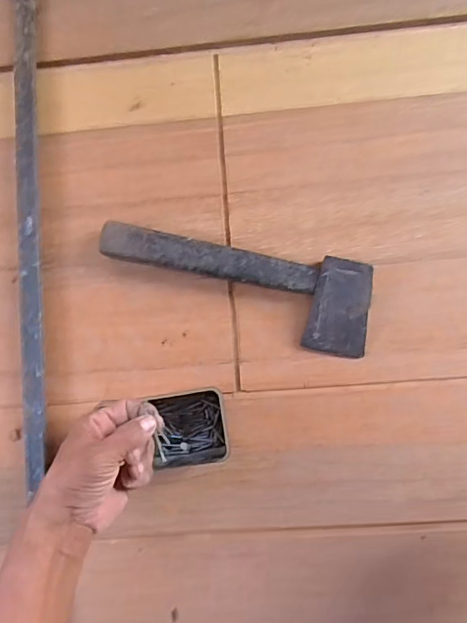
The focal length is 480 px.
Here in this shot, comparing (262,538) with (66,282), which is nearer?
(262,538)

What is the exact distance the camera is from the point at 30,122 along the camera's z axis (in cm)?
60.9

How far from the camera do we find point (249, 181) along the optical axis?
0.60 meters

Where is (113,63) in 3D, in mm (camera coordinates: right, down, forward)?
(-158, -325, 630)

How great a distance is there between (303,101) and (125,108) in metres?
0.23

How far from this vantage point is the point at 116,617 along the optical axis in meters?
0.54

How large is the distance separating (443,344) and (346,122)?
29.4 centimetres

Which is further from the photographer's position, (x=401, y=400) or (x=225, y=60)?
(x=225, y=60)

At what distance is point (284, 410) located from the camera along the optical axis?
56.5 cm

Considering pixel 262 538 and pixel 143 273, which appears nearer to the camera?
pixel 262 538

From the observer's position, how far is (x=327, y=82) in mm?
595

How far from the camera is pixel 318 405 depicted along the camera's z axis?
1.838 ft

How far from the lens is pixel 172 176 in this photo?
1.986 ft

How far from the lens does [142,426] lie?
16.53 inches

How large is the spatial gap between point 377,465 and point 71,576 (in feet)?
1.11

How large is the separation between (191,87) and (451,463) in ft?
1.81

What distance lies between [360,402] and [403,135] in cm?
32.4

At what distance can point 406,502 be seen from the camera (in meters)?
0.54

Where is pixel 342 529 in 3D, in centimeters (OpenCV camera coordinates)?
(12.3, 24.5, 54.0)

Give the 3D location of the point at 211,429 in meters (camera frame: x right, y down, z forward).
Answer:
(-0.025, 0.136, 0.556)

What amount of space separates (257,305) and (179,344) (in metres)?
0.11
